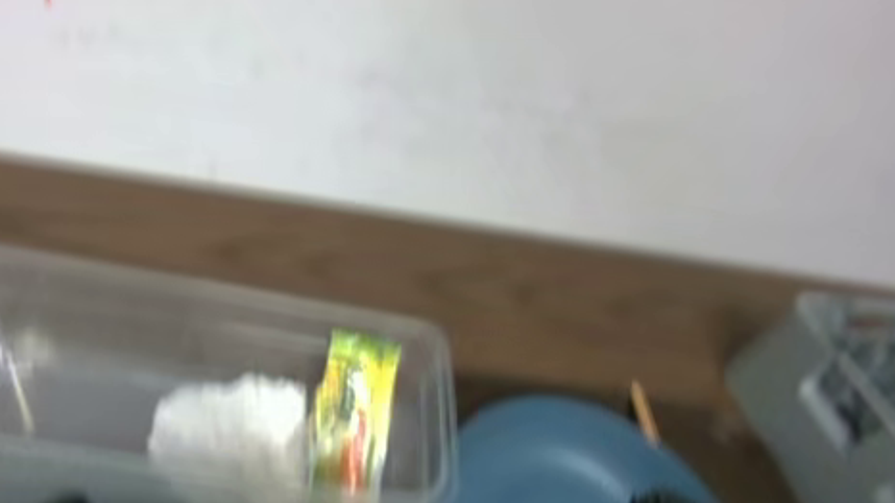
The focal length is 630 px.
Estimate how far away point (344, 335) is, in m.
0.406
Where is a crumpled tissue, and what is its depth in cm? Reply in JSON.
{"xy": [231, 429], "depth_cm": 41.6}
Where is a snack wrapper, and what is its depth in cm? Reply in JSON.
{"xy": [356, 409], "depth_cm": 39.9}
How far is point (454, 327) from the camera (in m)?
0.560
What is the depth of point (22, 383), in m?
0.430
